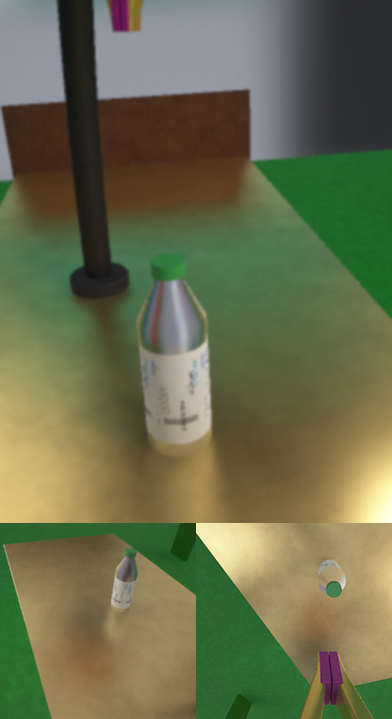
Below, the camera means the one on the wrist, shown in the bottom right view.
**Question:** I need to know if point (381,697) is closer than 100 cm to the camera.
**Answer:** No

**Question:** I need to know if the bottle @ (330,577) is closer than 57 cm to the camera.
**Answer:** Yes

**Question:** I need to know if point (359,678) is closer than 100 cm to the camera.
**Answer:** Yes

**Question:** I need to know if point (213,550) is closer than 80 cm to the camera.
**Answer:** Yes

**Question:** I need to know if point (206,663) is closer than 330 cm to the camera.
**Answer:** Yes

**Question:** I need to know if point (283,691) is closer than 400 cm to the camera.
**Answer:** Yes

